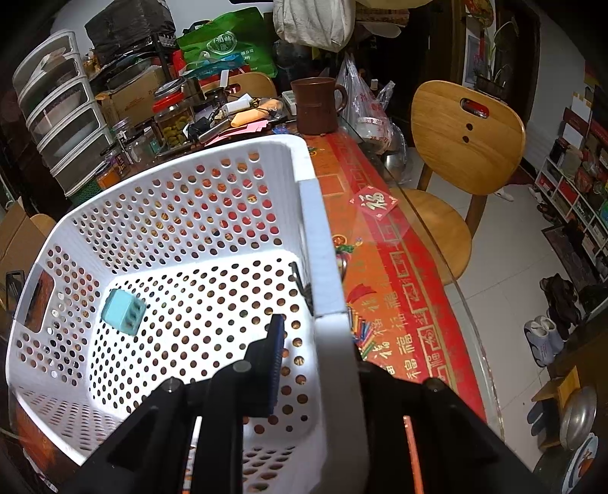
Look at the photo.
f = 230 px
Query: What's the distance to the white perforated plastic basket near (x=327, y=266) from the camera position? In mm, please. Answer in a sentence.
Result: The camera is 82 mm from the white perforated plastic basket near (x=327, y=266).
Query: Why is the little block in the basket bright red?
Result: It isn't red; it's light blue.
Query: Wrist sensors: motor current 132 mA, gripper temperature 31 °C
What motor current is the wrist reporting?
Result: The wrist reports a motor current of 132 mA.
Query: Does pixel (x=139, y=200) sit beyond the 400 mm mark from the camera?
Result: Nope
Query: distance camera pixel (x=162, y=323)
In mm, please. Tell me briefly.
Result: Roughly 208 mm.
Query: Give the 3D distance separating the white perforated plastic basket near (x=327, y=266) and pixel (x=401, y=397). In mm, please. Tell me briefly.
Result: Looks like 55 mm.
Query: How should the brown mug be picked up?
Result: Grip it by its handle or around its sides and keep it upright in case there is something in it.
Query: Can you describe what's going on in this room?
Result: This is a cluttered home interior with a table covered in a red and orange patterned cloth, where a large basket sits in front of jars, a mug and assorted odds and ends. Wooden chairs stand by the table, and stacked drawers or bins rise on the left. On the right, shoes and shelves line the tiled floor.
